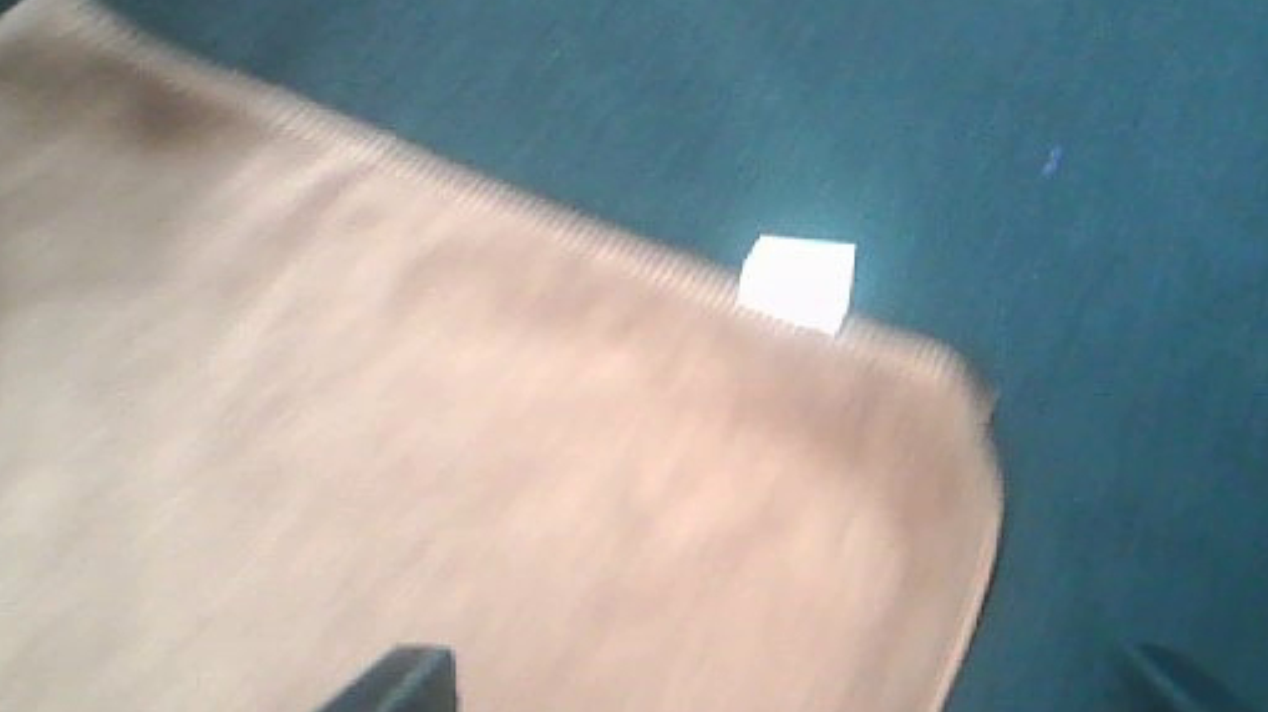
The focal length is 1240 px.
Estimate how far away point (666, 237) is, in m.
0.326
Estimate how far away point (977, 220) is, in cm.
32.9
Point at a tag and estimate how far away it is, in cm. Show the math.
Pixel: (798, 280)
Opposite edges: (741, 272), (852, 291)
Span in the image = √((852 - 741)² + (291 - 272)²) = 113 px
Physical span ≈ 2.9 cm
Depth = focal length × physical span / span in the image = 1240 × 2.9 / 113 = 31.8 cm
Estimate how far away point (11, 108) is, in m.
0.339
